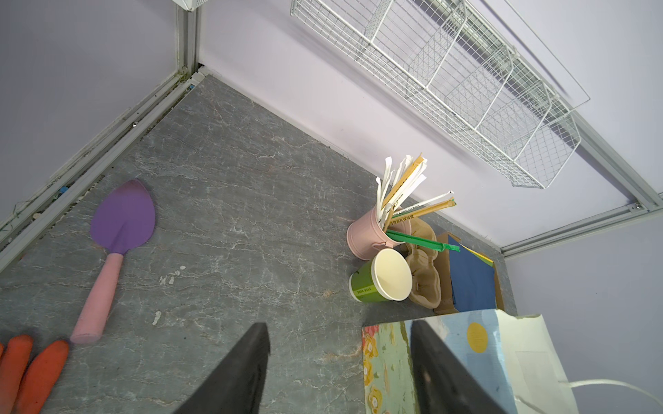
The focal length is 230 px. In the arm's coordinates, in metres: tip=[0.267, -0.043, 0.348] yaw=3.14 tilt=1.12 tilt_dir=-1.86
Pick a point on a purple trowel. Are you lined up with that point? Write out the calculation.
Purple trowel: at (118, 244)
Going straight down, the gripper lands at: (217, 360)
Error right in the image ≈ -0.167 m
Error up in the image ≈ 0.134 m
Image right, in the arm's axes = (cos(yaw), sin(yaw)) = (cos(3.14), sin(3.14)) = (-1.000, 0.002)
Image up, in the arm's axes = (-sin(yaw), cos(yaw)) = (-0.002, -1.000)
Move = error right × image right + error up × image up = -0.167 × (-1.000, 0.002) + 0.134 × (-0.002, -1.000) = (0.167, -0.134) m
New position = tip + move = (0.267, -0.043) + (0.167, -0.134) = (0.434, -0.177) m
Distance to move = √(0.167² + (-0.134)²) = 0.214 m
Lined up (within 0.02 m)? 0.214 ≥ 0.02, so no
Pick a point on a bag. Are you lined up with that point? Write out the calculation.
Bag: at (387, 357)
Going straight down, the gripper lands at: (217, 360)
Error right in the image ≈ 0.255 m
Error up in the image ≈ 0.001 m
Image right, in the arm's axes = (cos(yaw), sin(yaw)) = (cos(3.14), sin(3.14)) = (-1.000, 0.002)
Image up, in the arm's axes = (-sin(yaw), cos(yaw)) = (-0.002, -1.000)
Move = error right × image right + error up × image up = 0.255 × (-1.000, 0.002) + 0.001 × (-0.002, -1.000) = (-0.255, 0.000) m
New position = tip + move = (0.267, -0.043) + (-0.255, 0.000) = (0.012, -0.043) m
Distance to move = √((-0.255)² + 0.000²) = 0.255 m
Lined up (within 0.02 m)? 0.255 ≥ 0.02, so no
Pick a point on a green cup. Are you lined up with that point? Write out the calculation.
Green cup: at (380, 276)
Going straight down, the gripper lands at: (217, 360)
Error right in the image ≈ 0.225 m
Error up in the image ≈ 0.115 m
Image right, in the arm's axes = (cos(yaw), sin(yaw)) = (cos(3.14), sin(3.14)) = (-1.000, 0.002)
Image up, in the arm's axes = (-sin(yaw), cos(yaw)) = (-0.002, -1.000)
Move = error right × image right + error up × image up = 0.225 × (-1.000, 0.002) + 0.115 × (-0.002, -1.000) = (-0.225, -0.115) m
New position = tip + move = (0.267, -0.043) + (-0.225, -0.115) = (0.042, -0.158) m
Distance to move = √((-0.225)² + (-0.115)²) = 0.253 m
Lined up (within 0.02 m)? 0.253 ≥ 0.02, so no
